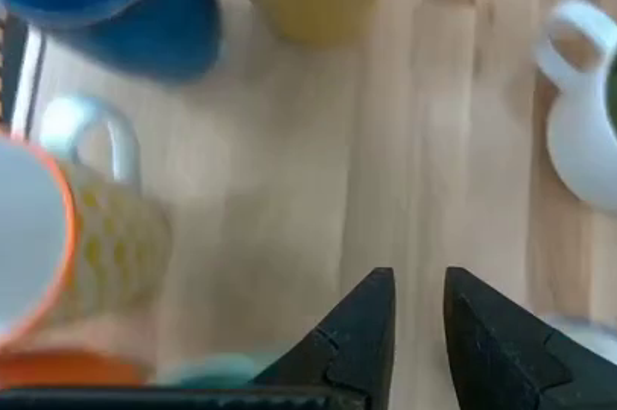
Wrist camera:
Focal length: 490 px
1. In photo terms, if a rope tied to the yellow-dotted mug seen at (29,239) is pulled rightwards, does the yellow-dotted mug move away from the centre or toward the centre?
toward the centre
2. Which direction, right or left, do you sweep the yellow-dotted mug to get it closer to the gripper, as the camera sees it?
right
